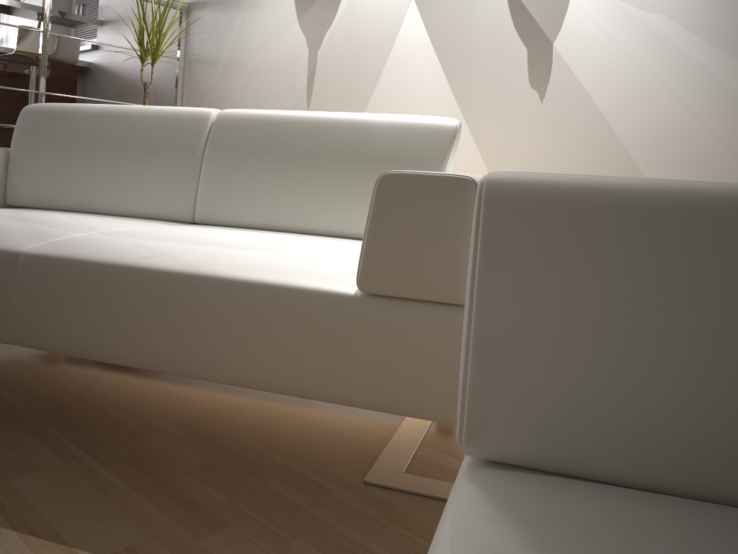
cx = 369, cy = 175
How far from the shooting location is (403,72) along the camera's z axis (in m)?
2.58

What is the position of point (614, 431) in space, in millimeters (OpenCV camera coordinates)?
(157, 163, 403)

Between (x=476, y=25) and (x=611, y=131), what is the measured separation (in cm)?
66

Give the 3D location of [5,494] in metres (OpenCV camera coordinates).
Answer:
(-0.60, 0.53, 1.05)

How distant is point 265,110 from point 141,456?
0.98 metres

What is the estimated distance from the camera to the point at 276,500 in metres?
1.08

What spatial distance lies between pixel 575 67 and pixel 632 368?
1.82 m

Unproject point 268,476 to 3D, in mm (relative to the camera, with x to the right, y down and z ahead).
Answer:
(-186, 555, 1166)

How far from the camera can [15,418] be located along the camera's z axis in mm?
1348

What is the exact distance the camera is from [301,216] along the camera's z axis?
5.59 feet

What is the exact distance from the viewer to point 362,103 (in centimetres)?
272

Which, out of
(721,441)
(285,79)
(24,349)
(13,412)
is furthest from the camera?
(285,79)

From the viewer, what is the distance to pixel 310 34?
2966mm

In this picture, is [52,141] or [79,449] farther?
[52,141]

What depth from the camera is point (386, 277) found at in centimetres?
101

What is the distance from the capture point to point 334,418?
146 cm

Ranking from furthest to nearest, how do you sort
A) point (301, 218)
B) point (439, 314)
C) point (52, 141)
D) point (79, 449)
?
point (52, 141) → point (301, 218) → point (79, 449) → point (439, 314)

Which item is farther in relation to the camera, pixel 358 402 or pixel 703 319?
pixel 358 402

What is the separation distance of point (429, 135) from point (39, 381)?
1.16 meters

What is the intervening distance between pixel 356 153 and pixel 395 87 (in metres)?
0.96

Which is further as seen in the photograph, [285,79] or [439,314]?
[285,79]

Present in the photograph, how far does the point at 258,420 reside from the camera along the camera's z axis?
142 centimetres

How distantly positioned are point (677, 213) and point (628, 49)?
1.72 metres
